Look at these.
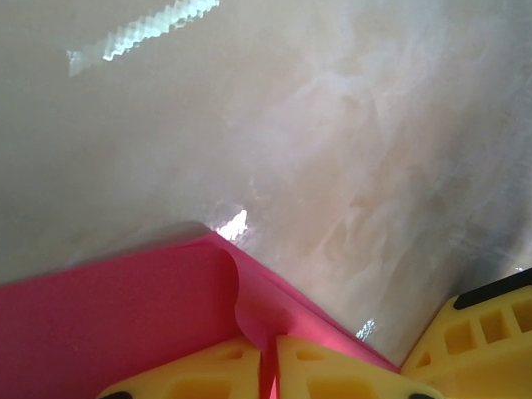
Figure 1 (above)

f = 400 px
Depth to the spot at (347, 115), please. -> Close to 3.6 in.
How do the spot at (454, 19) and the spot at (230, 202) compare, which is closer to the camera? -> The spot at (230, 202) is in front.
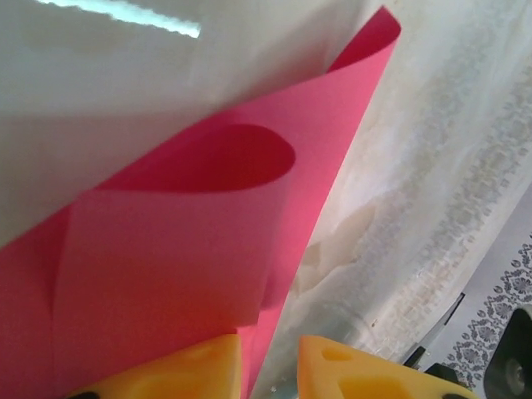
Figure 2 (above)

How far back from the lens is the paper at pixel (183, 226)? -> Maybe 2.4 in.
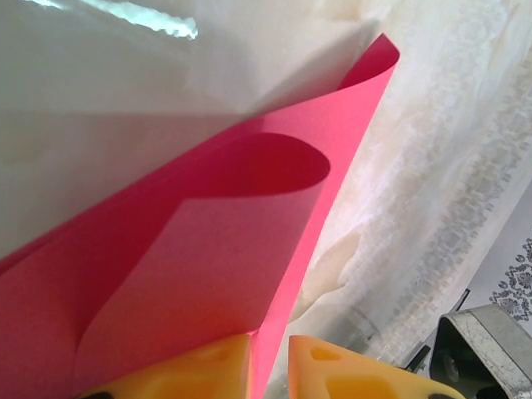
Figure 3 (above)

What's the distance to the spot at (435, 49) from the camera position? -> It's about 4.0 in away.
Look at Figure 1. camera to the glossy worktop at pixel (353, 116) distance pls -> Around 3.6 in.
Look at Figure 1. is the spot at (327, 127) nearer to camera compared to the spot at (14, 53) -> Nope.
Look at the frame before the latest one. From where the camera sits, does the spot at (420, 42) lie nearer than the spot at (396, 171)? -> Yep.
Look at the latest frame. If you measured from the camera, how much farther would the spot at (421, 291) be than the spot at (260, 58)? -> 9.0 in behind.
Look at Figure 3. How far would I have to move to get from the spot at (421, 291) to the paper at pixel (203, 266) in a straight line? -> About 10.3 in, straight-line.
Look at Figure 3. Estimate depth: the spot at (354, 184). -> Its depth is about 4.1 in.
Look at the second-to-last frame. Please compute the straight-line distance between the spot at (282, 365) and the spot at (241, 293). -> Roughly 3.0 in.
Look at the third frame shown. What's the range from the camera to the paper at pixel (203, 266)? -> The paper at pixel (203, 266) sits about 2.5 in away.
